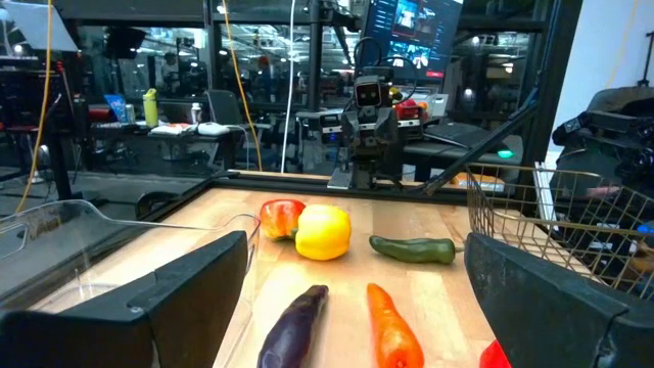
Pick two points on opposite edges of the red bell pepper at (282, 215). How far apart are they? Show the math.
True size ≈ 6.1 cm
Endpoints: (282, 199), (282, 238)
Size in pixels = 238 - 199 = 39 px
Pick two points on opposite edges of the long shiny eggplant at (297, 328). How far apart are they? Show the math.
True size ≈ 3.4 cm
Endpoints: (277, 322), (313, 333)
Size in pixels = √((313 - 277)² + (333 - 322)²) = 38 px
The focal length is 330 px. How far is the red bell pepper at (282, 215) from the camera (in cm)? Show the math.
Distance from the camera = focal length · true size / size in pixels = 330 · 6.1 / 39 = 51.6 cm
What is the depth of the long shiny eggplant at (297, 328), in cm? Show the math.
Distance from the camera = focal length · true size / size in pixels = 330 · 3.4 / 38 = 29.5 cm
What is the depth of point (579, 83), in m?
2.926
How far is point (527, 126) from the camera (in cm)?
71.2
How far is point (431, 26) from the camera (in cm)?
123.2
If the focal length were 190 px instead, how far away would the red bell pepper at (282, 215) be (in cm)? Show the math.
Distance from the camera = focal length · true size / size in pixels = 190 · 6.1 / 39 = 29.7 cm
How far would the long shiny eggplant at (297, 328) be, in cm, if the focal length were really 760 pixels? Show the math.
Distance from the camera = focal length · true size / size in pixels = 760 · 3.4 / 38 = 68.0 cm
